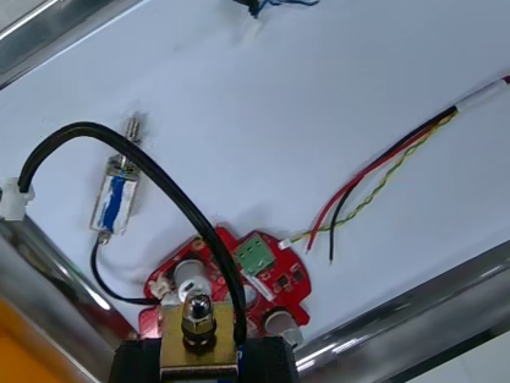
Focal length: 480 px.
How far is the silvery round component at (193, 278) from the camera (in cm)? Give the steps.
Real size: about 1.5 cm
Edges: (175, 282), (205, 276)
Size in pixels = sqrt((205 - 175)^2 + (282 - 276)^2) = 31 px
Distance from the camera = focal length * real size / size in pixels = 480 * 1.5 / 31 = 23.2 cm
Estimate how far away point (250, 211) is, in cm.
23.5
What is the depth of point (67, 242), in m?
0.231
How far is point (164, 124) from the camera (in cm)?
21.1
